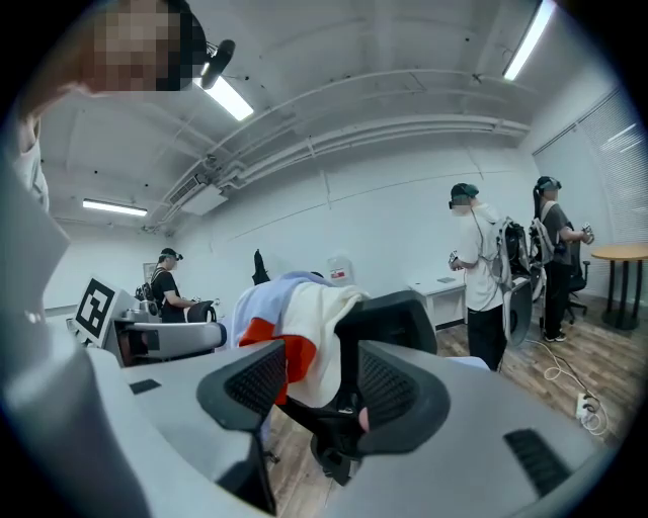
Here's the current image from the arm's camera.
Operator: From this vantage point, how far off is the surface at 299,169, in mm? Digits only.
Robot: 2247
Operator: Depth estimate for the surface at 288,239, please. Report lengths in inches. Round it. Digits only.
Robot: 90
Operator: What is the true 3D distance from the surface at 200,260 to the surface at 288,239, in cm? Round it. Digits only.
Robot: 222
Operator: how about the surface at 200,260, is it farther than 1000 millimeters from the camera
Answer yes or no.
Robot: yes
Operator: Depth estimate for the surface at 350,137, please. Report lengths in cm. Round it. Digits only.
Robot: 156
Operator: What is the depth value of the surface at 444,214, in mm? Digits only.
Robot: 1726
